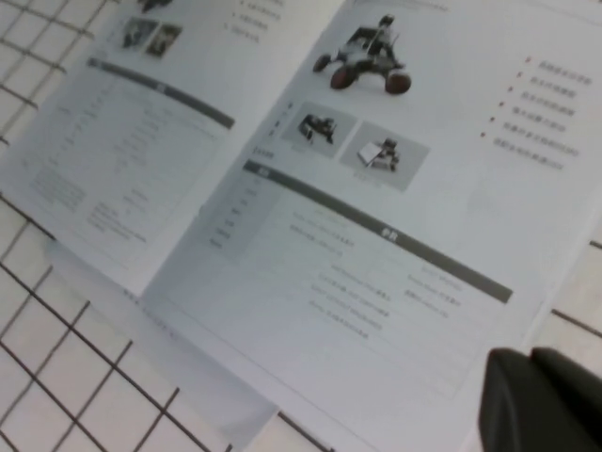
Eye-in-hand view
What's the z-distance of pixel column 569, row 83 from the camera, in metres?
Roughly 0.317m.
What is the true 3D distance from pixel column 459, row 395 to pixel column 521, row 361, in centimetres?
Around 18.3cm, point to point.
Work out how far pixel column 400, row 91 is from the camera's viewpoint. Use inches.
Close to 13.4in.
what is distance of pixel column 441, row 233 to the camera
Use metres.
About 0.302m.
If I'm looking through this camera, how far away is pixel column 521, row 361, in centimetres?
10.8cm, roughly.
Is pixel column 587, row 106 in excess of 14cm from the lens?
Yes.
